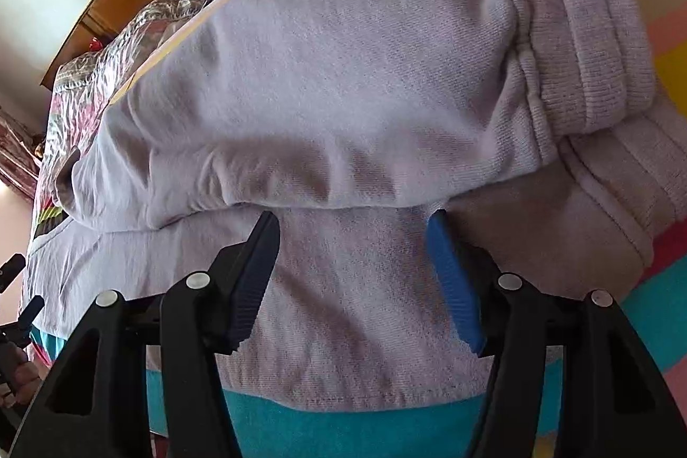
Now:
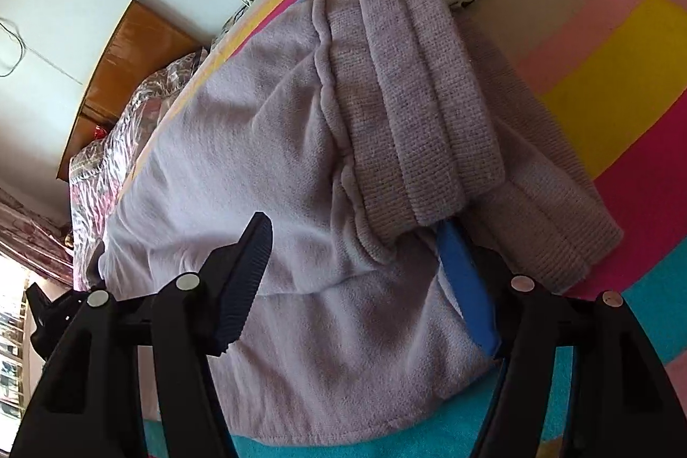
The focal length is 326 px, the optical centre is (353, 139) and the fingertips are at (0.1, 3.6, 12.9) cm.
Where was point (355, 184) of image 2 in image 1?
[536, 71]
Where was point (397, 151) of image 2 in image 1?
[577, 51]
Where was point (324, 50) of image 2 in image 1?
out of view
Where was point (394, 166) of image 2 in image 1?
[573, 63]
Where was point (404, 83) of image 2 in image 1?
out of view
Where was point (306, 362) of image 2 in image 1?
[401, 295]
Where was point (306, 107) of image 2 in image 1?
out of view
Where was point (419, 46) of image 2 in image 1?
out of view
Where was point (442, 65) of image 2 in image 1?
out of view
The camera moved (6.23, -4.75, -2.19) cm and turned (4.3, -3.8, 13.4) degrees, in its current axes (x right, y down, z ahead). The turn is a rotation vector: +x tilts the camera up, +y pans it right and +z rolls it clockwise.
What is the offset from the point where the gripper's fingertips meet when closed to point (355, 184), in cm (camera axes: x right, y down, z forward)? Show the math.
Match in image 1: (536, 71)
Lens distortion: too large to triangulate
Depth by eye ≈ 11.5 cm
Right of the camera = (x - centre x) * depth / focal length = (355 - 353) * 11.5 / 326 = 0.1 cm
Down from the camera = (y - centre y) * depth / focal length = (184 - 139) * 11.5 / 326 = 1.6 cm
Offset = (right, down, depth) - fingertips = (0.1, 1.6, 11.5) - (0.1, 3.6, 12.9) = (0.0, -2.0, -1.4) cm
Between the fingers? no
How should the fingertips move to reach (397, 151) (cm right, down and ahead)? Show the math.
Match in image 1: (577, 51)
Lens distortion: too large to triangulate
Depth by eye ≈ 11.2 cm
Right of the camera = (x - centre x) * depth / focal length = (397 - 353) * 11.2 / 326 = 1.5 cm
Down from the camera = (y - centre y) * depth / focal length = (151 - 139) * 11.2 / 326 = 0.4 cm
Offset = (right, down, depth) - fingertips = (1.5, 0.4, 11.2) - (0.1, 3.6, 12.9) = (1.4, -3.2, -1.7) cm
Between the fingers? no
